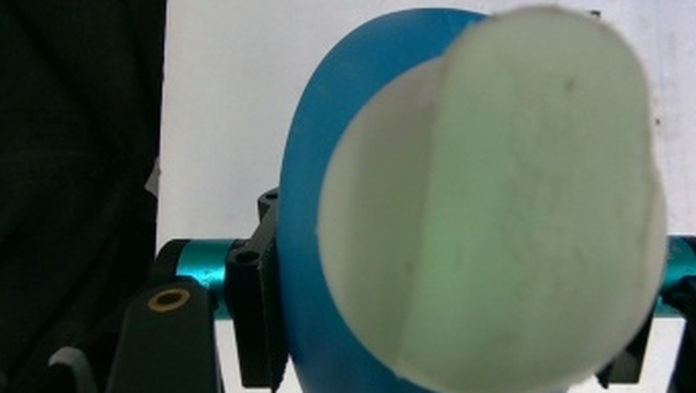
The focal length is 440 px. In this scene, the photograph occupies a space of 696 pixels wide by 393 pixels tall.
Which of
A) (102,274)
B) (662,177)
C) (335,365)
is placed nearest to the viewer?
(335,365)

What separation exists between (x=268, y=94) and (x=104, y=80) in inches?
4.89

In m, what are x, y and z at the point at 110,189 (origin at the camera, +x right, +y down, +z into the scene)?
(-0.154, -0.005, 0.297)

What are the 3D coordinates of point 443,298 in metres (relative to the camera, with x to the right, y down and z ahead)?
(0.011, 0.012, 0.051)

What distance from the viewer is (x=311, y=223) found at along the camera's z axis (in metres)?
0.072

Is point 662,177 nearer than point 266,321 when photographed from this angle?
No

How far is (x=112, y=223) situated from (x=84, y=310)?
5.5 centimetres

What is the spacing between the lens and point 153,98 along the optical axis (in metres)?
0.313

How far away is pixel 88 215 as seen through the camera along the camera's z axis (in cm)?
28.5

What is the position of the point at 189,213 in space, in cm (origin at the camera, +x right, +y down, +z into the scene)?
(-8.8, 1.0, 25.4)

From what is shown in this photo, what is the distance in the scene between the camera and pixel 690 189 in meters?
0.249

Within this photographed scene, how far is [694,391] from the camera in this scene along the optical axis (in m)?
0.060

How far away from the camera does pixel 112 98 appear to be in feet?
0.995

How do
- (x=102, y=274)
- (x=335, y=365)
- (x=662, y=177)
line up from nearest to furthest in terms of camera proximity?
(x=335, y=365) < (x=662, y=177) < (x=102, y=274)

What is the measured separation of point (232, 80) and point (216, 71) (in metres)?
0.011

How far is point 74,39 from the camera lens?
11.45 inches

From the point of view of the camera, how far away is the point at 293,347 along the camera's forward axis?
0.266ft

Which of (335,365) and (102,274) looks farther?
(102,274)

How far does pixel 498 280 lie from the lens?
5.0 centimetres

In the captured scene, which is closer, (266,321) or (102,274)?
(266,321)

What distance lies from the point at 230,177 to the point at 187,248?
0.172 m

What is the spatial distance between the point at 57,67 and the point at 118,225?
0.353 feet
